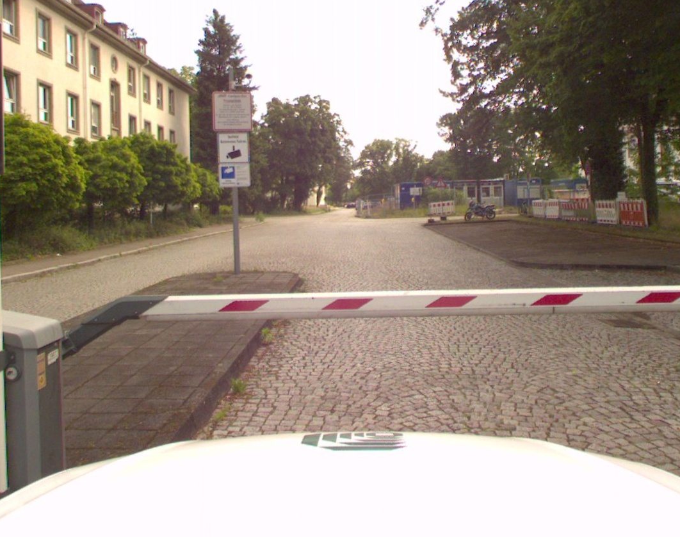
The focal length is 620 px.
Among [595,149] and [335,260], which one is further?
[595,149]

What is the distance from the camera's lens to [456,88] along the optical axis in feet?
143

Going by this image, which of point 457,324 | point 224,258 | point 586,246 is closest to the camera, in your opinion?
point 457,324

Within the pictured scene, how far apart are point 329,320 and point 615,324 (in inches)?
147

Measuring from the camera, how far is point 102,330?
316 centimetres

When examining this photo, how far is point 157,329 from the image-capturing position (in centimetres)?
682

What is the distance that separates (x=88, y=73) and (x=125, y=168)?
42.1 feet

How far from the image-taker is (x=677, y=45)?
13.0 meters

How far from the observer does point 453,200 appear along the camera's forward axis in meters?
55.6

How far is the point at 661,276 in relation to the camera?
1240cm

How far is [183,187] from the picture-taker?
103 ft

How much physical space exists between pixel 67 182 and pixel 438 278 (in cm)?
1329

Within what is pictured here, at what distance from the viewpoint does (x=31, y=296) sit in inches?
468

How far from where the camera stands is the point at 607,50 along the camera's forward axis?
51.9 ft

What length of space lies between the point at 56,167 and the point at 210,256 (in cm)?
568

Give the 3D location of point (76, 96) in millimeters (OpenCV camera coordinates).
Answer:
(-14477, -9392, 33423)

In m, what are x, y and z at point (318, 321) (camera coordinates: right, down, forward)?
(-0.27, 0.65, 8.20)

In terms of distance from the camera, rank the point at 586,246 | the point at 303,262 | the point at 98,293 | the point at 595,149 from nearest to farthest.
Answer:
the point at 98,293 < the point at 303,262 < the point at 586,246 < the point at 595,149

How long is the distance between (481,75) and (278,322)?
34.3 metres

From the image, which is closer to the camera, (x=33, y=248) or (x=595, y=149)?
(x=33, y=248)

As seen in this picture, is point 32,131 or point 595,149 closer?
point 32,131

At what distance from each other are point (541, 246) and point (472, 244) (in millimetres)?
2878

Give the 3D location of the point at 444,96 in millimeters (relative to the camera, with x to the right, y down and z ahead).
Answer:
(7755, -12565, 44540)
